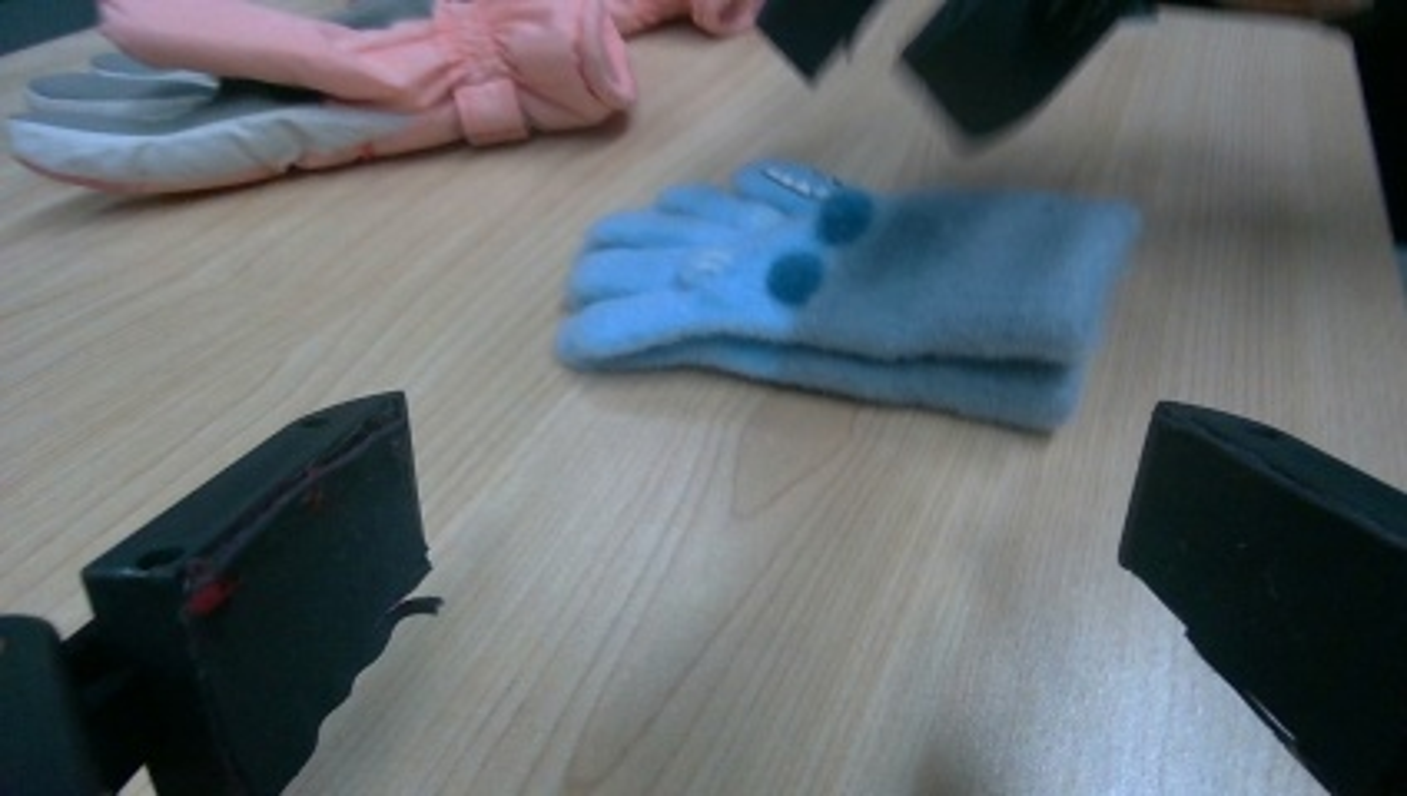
Printed on a clear overhead transparency and flipped over, which side of the pink glove @ x=519, y=58 would the blue glove @ x=920, y=300 show up on, left or right?
=> left
Sweeping upward from the bottom border of the picture, would the pink glove @ x=519, y=58 be reached before the blue glove @ x=920, y=300?
=> no
Scanning the photo from left to right, which object comes up first: the pink glove @ x=519, y=58 or the blue glove @ x=920, y=300?
=> the pink glove
If the gripper always grabs whichever remaining object is closest to the camera, would it grab the blue glove @ x=920, y=300 later than the pink glove @ x=519, y=58?
=> no
